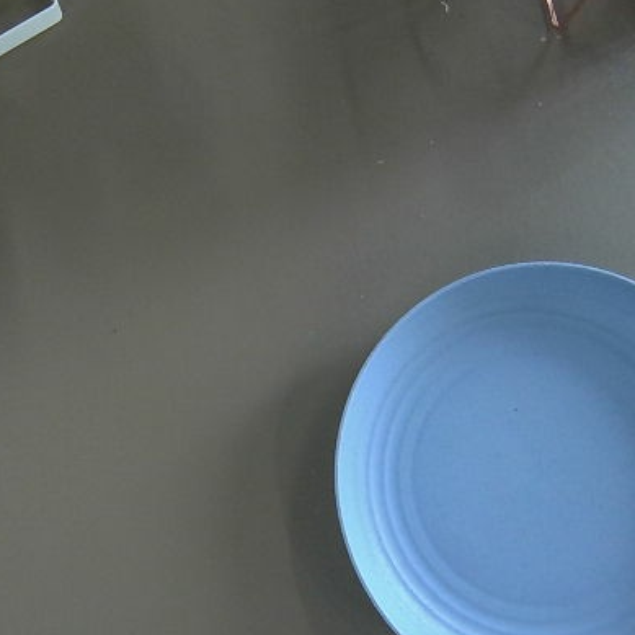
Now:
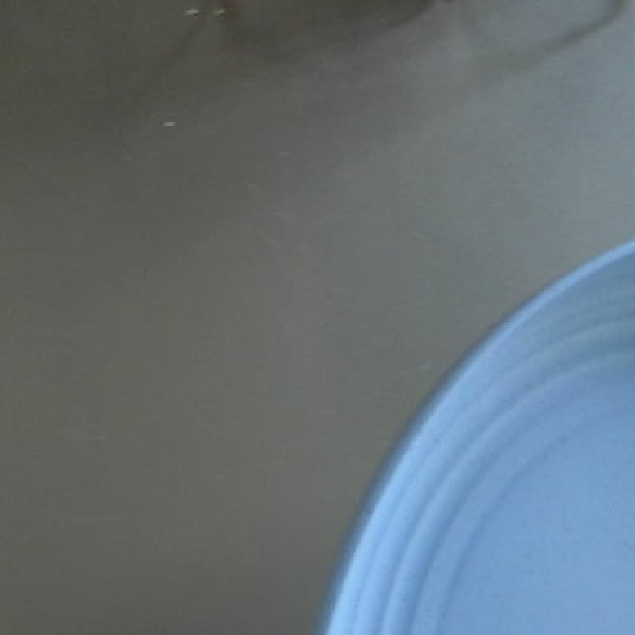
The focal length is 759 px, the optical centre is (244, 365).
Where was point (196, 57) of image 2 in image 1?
[550, 65]
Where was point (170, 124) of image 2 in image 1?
[539, 104]
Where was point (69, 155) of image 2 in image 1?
[485, 127]
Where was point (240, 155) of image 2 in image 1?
[582, 116]
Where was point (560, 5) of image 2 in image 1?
out of view
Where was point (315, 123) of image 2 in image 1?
[625, 92]
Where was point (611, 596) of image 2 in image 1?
out of view
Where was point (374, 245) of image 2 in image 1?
out of view
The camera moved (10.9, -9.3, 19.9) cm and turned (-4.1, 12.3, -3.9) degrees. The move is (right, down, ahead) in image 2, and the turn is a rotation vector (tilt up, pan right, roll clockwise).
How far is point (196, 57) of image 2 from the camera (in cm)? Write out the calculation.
Same point in image 1: (550, 65)
Lens distortion: small
Corrected for the turn = (550, 65) rotated by (4.1, -12.3, 3.9) degrees = (400, 37)
Parallax in x = 400 − 196 = 204 px
Pixels from centre = 400 − 244 = 156 px
Depth = (focal length × move right − pixels from centre × move ahead) ÷ parallax = (759 × 10.9 − 156 × 19.9) ÷ 204 = (8273.1 − 3104.4) ÷ 204 = 5168.7 ÷ 204 = 25.3 cm
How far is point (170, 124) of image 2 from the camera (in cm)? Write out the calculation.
Same point in image 1: (539, 104)
Lens distortion: small
Corrected for the turn = (539, 104) rotated by (4.1, -12.3, 3.9) degrees = (386, 74)
Parallax in x = 386 − 170 = 216 px
Pixels from centre = 386 − 244 = 142 px
Depth = (focal length × move right − pixels from centre × move ahead) ÷ parallax = (759 × 10.9 − 142 × 19.9) ÷ 216 = (8273.1 − 2825.8) ÷ 216 = 5447.3 ÷ 216 = 25.2 cm
